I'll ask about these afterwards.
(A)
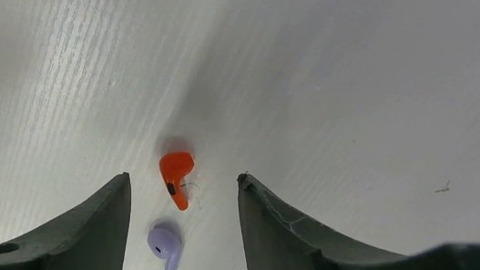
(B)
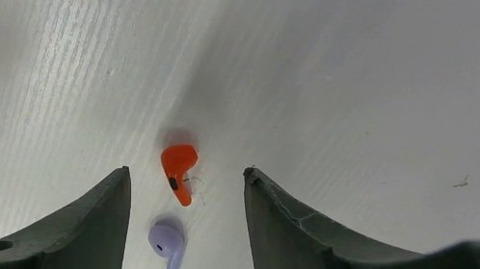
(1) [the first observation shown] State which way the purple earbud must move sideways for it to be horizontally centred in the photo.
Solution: right
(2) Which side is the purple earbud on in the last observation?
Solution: left
